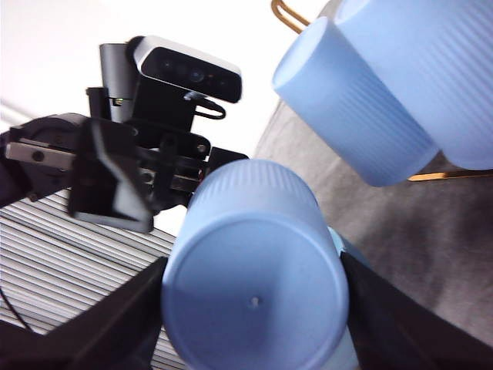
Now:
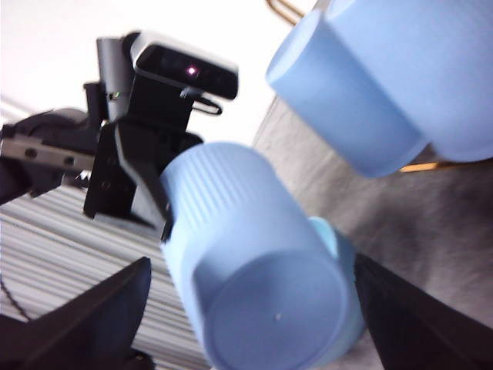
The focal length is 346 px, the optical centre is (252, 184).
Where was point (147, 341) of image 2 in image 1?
hidden
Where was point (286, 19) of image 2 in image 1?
[290, 27]
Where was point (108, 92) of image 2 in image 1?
[112, 98]
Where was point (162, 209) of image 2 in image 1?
moved
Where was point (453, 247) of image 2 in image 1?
[465, 260]
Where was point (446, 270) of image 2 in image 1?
[458, 283]
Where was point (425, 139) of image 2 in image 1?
[435, 148]
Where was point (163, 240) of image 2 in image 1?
moved
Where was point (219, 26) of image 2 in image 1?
[223, 33]
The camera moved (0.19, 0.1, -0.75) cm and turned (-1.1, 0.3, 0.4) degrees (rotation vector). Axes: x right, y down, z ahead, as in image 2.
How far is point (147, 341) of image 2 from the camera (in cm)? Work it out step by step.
Same point in image 1: hidden, so can't triangulate
Estimated depth ≈ 117.2 cm
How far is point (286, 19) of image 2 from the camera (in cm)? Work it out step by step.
Same point in image 1: (290, 27)
Lens distortion: small
Without the rotation = (290, 27) rotated by (1.1, -0.3, -0.4) degrees = (287, 19)
Parallax in x = 287 − 286 = 1 px, too small to triangulate
Estimated depth ≈ 28.6 cm
